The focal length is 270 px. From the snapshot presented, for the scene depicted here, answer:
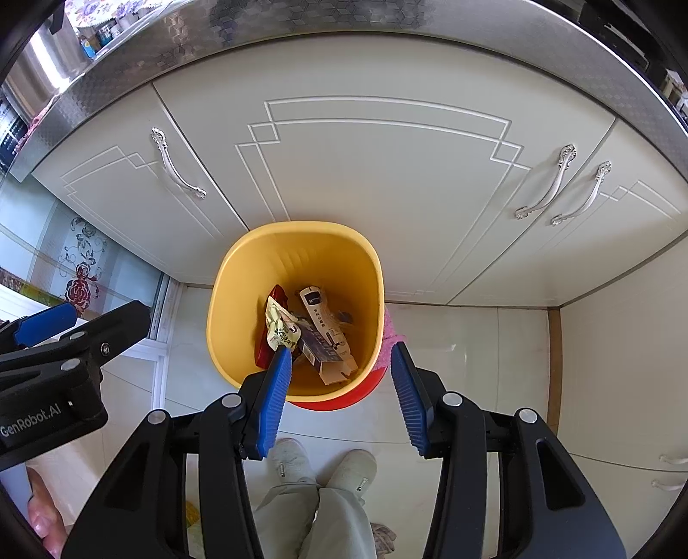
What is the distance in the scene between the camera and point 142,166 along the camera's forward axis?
0.805 feet

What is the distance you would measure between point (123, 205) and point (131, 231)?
0.405 ft

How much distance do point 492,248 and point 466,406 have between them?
376 mm

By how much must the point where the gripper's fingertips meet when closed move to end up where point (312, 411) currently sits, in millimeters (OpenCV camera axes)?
(-89, 325, 555)

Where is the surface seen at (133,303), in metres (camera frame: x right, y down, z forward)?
(-0.095, 0.009, 0.092)

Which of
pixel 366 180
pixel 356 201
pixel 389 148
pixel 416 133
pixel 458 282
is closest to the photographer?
pixel 416 133

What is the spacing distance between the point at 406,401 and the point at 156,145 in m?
0.336

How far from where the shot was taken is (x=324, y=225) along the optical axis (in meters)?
0.329

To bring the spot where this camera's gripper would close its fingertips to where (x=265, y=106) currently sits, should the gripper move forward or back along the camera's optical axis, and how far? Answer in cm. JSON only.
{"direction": "forward", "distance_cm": 5.5}

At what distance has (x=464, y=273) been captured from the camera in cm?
48.3

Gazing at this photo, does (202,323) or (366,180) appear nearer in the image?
(366,180)

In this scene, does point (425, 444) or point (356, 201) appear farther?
point (356, 201)

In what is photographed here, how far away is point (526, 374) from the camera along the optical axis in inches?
25.96

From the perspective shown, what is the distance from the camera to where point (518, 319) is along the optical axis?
0.715 m

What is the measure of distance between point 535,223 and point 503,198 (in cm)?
8.3

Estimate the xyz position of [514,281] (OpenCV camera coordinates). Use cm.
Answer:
(37.6, -0.3, 49.6)

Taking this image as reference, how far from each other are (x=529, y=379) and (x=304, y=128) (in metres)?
0.895

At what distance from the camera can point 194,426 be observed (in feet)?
0.212

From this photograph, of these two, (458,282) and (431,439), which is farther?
(458,282)

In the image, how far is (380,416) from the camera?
66.8 centimetres

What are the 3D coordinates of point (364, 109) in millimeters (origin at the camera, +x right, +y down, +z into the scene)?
(17, -142, 182)

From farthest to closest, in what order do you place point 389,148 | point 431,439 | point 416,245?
point 416,245 → point 389,148 → point 431,439

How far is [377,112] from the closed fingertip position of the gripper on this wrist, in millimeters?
187

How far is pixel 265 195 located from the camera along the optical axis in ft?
1.040

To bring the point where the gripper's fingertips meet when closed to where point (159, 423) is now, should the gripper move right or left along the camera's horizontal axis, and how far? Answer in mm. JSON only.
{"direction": "left", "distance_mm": 56}

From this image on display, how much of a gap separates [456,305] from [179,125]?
74.2 cm

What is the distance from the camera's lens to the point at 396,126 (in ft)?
0.639
